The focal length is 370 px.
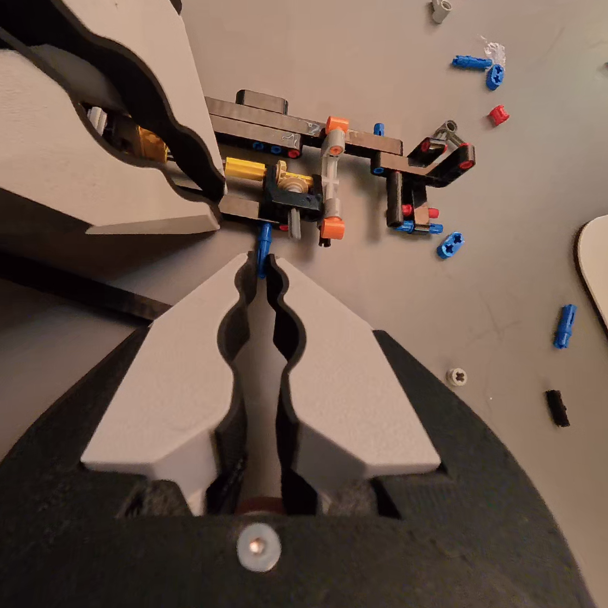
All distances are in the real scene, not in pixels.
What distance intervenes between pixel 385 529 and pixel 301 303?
0.06 meters

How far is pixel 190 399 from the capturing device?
0.240 ft

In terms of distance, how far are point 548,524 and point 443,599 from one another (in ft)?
0.08

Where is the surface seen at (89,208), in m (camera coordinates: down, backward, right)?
(-0.024, -0.086, -0.054)

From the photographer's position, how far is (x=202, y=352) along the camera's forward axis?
84 millimetres

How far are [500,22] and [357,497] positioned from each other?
0.980ft

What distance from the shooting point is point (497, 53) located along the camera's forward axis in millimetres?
234

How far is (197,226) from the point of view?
0.437 ft

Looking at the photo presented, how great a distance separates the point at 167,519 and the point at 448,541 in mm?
40

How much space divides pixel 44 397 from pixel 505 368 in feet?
0.64

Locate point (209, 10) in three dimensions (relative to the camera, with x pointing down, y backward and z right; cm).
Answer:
(-14.3, -17.2, -4.7)

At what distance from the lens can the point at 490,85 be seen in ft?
0.74

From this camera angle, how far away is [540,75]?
245mm

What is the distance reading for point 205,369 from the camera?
0.08 m

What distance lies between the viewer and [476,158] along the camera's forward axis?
0.21 meters

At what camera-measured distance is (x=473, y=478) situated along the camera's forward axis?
6.7 centimetres

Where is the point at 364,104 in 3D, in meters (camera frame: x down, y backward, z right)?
(-0.103, -0.193, 0.029)
